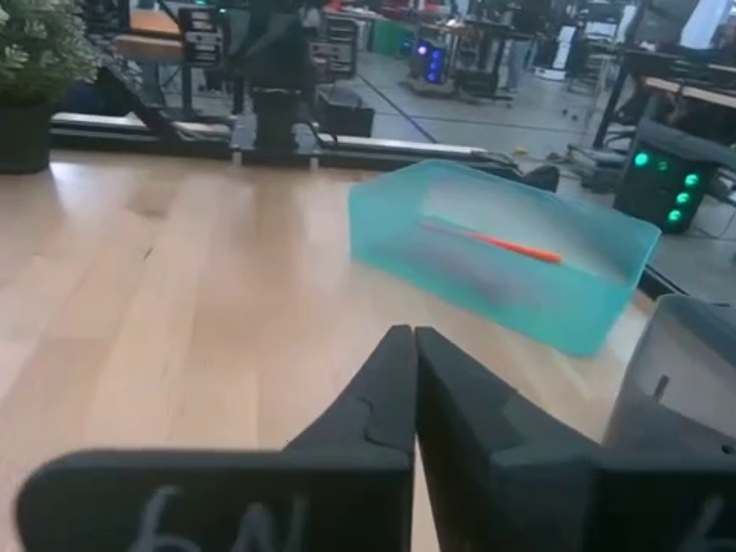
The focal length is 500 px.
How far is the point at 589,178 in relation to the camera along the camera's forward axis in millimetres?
4022

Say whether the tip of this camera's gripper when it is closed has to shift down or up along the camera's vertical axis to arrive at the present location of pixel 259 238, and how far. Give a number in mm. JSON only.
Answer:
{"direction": "up", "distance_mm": 56}

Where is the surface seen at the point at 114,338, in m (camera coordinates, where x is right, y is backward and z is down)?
(-0.175, -0.339, 0.043)

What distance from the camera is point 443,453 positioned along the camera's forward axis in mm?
78

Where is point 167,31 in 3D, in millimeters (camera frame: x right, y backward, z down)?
(-764, -1878, -934)

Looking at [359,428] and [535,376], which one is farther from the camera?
[535,376]

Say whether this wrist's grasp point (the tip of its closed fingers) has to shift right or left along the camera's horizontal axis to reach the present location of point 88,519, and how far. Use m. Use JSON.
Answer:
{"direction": "left", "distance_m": 0.029}

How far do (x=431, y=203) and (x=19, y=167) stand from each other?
1.581ft

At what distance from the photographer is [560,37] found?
4.947 m

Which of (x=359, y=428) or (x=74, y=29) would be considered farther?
(x=74, y=29)

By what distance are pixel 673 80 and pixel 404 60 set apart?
2.984 meters

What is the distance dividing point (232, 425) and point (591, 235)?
0.419 m

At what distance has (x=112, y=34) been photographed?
5.907 feet

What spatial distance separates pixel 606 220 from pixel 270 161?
0.446 metres

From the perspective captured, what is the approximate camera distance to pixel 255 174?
2.218 ft

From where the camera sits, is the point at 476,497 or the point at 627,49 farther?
the point at 627,49

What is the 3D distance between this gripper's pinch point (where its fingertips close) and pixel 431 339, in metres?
0.012

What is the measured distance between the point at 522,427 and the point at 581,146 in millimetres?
5228

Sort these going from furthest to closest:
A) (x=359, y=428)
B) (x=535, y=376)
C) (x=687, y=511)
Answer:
(x=535, y=376) → (x=359, y=428) → (x=687, y=511)

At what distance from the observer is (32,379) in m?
0.295

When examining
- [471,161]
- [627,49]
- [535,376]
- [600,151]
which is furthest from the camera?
[600,151]

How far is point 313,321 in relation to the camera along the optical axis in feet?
1.275

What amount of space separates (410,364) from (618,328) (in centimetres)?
40.9

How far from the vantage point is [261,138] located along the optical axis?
2.279 ft

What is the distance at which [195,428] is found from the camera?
0.279 meters

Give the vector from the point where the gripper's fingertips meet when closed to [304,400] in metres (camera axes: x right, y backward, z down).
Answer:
(-0.049, -0.201, 0.060)

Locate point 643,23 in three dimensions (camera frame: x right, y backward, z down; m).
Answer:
(2.021, -3.644, -1.852)
